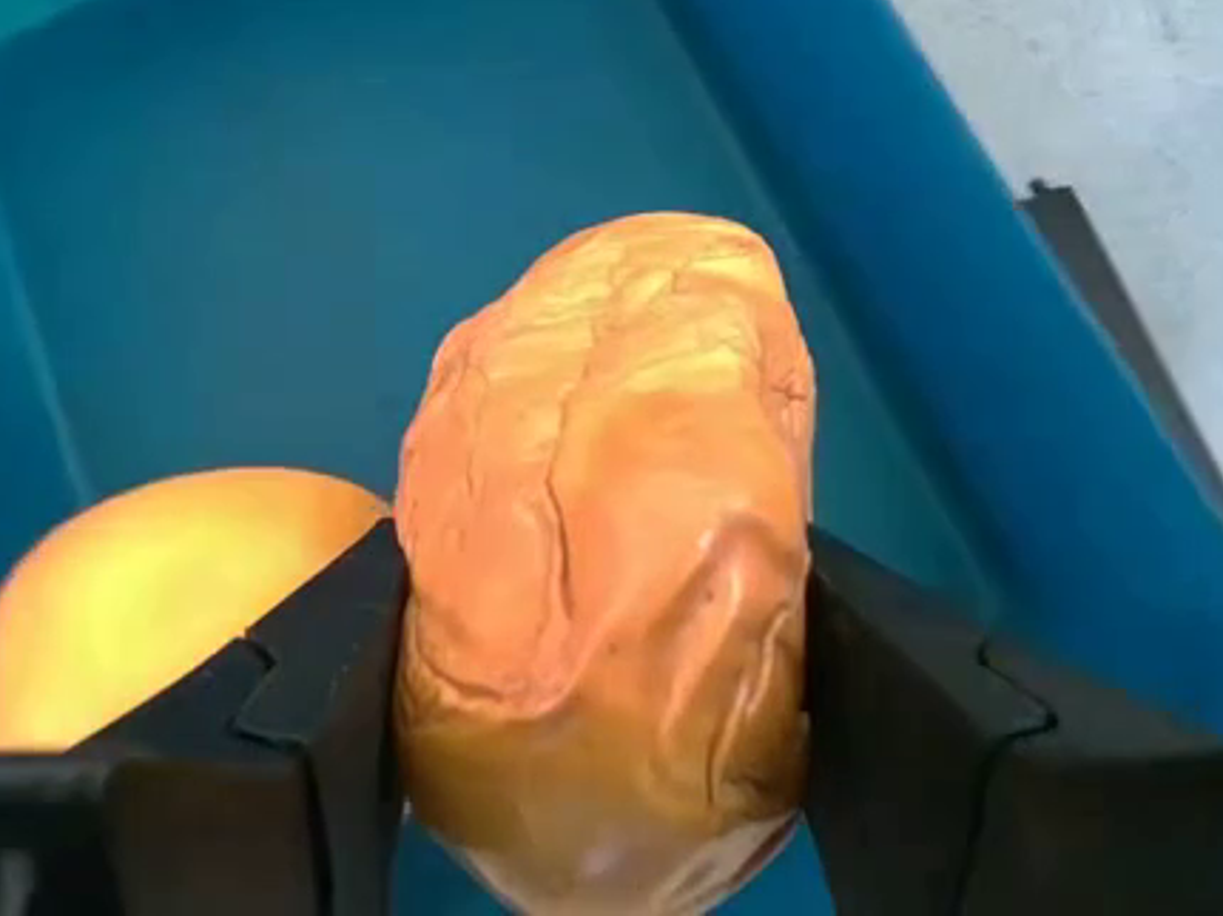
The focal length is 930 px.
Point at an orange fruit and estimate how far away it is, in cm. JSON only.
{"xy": [160, 573], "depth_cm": 13.5}
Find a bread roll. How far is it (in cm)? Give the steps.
Location: (604, 476)
Edge pixels: (410, 563), (806, 563)
Size in the image = 806 - 410 = 396 px
Physical size ≈ 3.7 cm
Distance = focal length · physical size / size in the image = 930 · 3.7 / 396 = 8.7 cm
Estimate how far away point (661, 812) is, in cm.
7.7
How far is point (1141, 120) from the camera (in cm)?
110.4
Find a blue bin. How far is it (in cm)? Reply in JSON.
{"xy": [166, 137], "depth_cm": 22.5}
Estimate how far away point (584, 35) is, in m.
0.22
